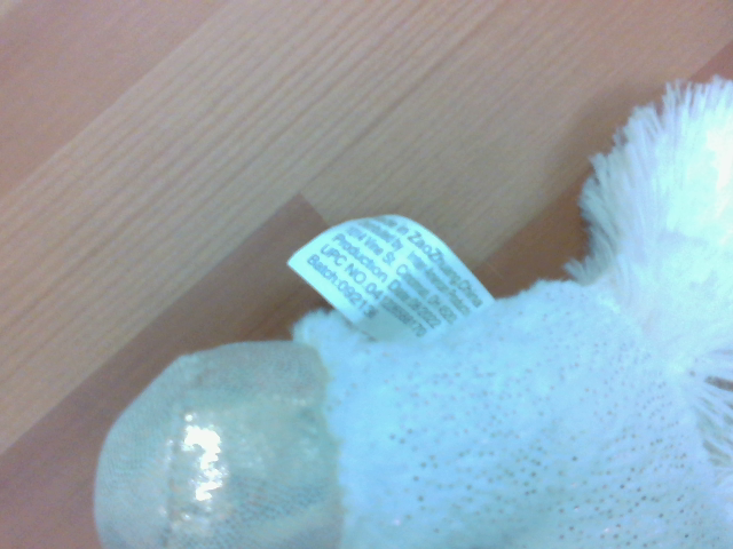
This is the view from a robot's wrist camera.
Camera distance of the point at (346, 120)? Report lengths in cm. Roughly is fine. Around 25 centimetres.
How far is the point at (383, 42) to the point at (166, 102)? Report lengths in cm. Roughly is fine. Around 8 centimetres.
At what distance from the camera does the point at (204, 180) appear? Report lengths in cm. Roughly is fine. Around 25 centimetres.
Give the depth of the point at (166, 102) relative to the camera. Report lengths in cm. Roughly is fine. Around 24 centimetres.
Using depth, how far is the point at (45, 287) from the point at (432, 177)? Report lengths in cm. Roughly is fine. Around 14 centimetres.
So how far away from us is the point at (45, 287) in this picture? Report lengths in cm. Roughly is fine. Around 24 centimetres.
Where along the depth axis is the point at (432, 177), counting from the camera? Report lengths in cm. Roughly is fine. Around 26 centimetres.
